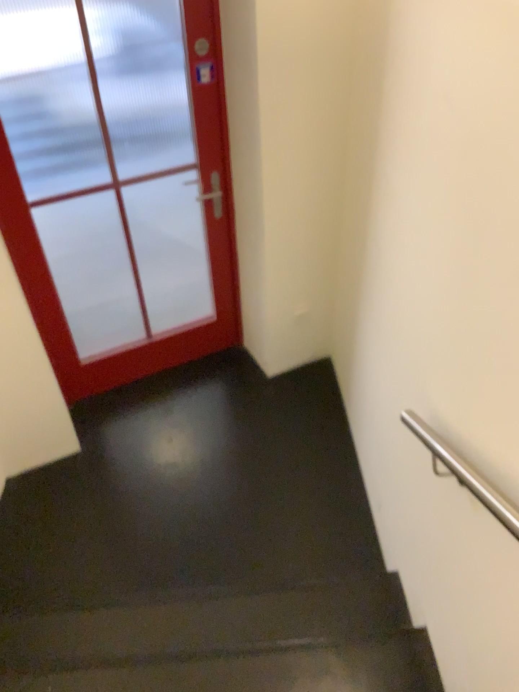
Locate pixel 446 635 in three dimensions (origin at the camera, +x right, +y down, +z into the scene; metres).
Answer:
(0.52, 0.81, 1.63)

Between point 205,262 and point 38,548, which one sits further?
point 205,262

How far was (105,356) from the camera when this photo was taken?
120 inches

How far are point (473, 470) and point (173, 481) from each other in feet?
5.69

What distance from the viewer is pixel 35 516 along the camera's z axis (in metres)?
2.60

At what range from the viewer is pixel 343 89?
2236 mm

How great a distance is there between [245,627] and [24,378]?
52.8 inches

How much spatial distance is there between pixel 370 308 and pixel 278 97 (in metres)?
0.88

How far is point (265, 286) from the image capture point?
2.76 meters

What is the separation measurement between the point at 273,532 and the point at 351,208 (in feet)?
4.59

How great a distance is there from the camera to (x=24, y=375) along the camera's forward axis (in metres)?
2.46

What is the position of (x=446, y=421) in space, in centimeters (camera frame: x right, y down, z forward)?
(47, 20, 149)

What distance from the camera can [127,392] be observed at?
3.13m

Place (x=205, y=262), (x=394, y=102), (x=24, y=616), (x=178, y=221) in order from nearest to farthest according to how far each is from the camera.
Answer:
(x=394, y=102), (x=24, y=616), (x=178, y=221), (x=205, y=262)

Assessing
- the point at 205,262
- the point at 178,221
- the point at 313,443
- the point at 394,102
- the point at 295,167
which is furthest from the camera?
the point at 205,262

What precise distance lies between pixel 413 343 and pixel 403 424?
292 millimetres

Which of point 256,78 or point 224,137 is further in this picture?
point 224,137

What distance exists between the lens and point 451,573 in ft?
5.04

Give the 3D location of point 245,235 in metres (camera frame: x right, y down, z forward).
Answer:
(-0.07, -0.52, 2.76)

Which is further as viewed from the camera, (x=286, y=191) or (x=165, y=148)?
(x=165, y=148)

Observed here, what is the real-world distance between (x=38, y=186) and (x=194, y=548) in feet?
5.33

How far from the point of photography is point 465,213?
1.27 metres

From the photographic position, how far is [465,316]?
4.30 ft
